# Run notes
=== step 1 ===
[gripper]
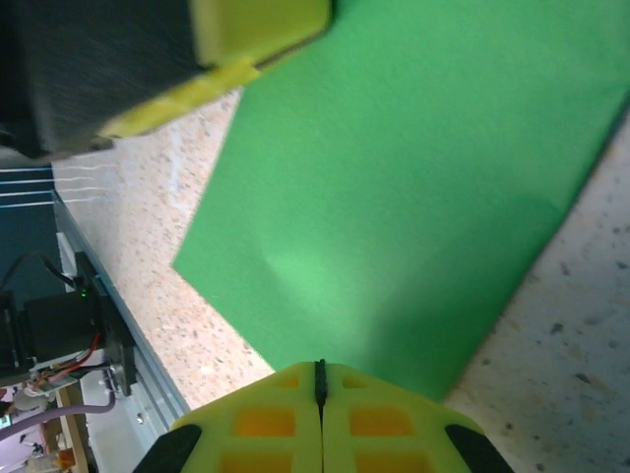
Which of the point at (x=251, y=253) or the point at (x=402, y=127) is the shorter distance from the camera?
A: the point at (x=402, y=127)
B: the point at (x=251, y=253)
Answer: A: the point at (x=402, y=127)
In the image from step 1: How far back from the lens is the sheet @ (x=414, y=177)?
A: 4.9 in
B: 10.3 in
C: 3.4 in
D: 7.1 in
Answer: C: 3.4 in
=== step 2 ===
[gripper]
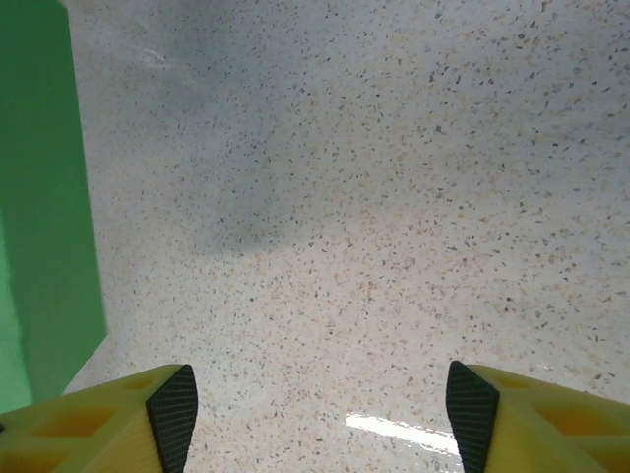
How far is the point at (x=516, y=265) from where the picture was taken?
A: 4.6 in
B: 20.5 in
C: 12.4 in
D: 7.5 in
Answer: D: 7.5 in
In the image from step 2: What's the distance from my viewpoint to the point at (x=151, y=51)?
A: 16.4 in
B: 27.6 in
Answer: A: 16.4 in
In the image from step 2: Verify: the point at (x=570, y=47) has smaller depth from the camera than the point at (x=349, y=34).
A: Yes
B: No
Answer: A: Yes
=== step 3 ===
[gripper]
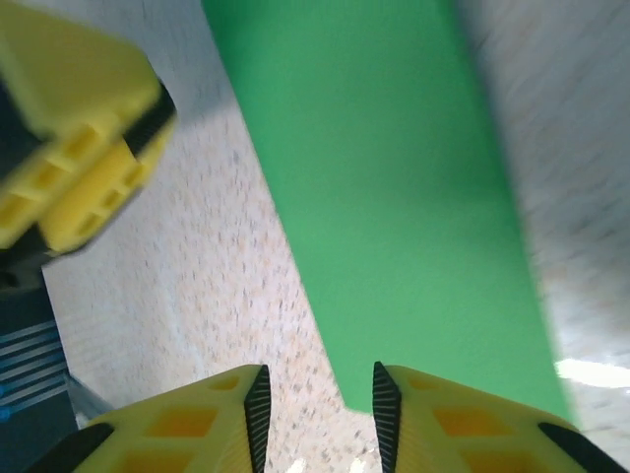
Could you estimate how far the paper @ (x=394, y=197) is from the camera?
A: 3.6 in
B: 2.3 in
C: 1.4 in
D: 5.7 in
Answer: D: 5.7 in
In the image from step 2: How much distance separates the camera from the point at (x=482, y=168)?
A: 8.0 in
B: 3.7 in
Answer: A: 8.0 in
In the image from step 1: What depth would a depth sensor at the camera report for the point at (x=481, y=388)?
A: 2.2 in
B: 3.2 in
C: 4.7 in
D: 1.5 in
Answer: B: 3.2 in
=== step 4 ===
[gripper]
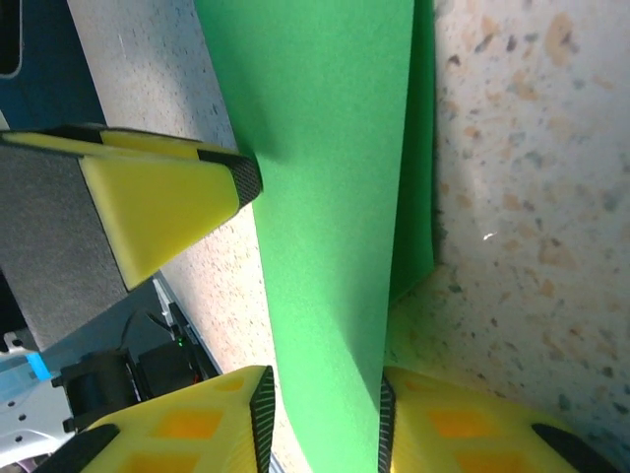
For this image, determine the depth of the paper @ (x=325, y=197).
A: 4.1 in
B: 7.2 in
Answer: A: 4.1 in
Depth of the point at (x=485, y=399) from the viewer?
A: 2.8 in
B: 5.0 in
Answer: A: 2.8 in
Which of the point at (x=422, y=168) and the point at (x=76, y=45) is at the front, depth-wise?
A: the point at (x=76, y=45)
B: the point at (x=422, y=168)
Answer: B: the point at (x=422, y=168)
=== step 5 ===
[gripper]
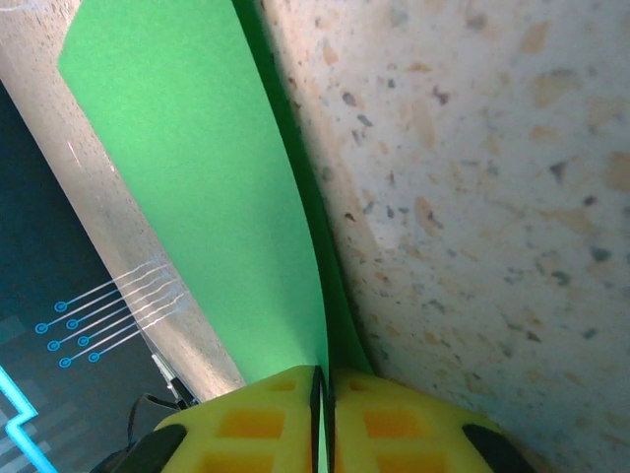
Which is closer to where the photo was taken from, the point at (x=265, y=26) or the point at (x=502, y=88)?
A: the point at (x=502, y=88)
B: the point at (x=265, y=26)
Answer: A: the point at (x=502, y=88)
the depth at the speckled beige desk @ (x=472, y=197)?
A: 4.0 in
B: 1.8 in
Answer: B: 1.8 in
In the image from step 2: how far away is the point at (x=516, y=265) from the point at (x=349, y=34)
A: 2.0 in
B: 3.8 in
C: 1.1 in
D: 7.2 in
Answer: D: 7.2 in
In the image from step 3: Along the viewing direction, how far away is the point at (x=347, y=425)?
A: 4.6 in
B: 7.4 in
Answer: B: 7.4 in
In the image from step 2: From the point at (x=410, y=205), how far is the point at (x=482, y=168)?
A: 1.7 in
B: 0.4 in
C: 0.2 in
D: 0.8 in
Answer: A: 1.7 in
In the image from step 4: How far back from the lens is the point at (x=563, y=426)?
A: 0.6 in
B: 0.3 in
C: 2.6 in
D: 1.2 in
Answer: C: 2.6 in
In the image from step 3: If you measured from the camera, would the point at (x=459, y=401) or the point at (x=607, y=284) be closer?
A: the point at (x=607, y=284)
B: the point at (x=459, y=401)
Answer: B: the point at (x=459, y=401)
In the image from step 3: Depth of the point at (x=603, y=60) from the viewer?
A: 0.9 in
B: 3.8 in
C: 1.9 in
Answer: B: 3.8 in
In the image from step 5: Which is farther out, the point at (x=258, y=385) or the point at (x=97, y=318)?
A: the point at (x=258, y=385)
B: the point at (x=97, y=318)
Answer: B: the point at (x=97, y=318)
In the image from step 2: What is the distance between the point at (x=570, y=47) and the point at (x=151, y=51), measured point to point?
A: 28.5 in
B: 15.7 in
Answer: B: 15.7 in
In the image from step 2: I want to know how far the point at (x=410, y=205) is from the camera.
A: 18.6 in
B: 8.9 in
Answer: B: 8.9 in
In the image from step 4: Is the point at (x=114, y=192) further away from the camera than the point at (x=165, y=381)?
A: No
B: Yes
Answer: A: No
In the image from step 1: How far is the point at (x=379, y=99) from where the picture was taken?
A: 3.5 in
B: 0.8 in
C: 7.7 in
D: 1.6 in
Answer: A: 3.5 in
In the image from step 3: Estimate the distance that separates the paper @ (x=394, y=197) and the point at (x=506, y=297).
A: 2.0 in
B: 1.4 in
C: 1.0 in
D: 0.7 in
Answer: A: 2.0 in
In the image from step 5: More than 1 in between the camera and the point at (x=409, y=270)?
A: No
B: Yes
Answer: B: Yes
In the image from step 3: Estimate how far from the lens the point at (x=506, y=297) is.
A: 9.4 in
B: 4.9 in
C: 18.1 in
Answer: B: 4.9 in
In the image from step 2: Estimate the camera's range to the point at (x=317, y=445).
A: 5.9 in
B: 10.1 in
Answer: B: 10.1 in
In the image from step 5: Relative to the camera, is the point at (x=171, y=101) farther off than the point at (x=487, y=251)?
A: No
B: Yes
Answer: B: Yes
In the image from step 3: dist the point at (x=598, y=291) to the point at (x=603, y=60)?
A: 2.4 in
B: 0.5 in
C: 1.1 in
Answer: A: 2.4 in
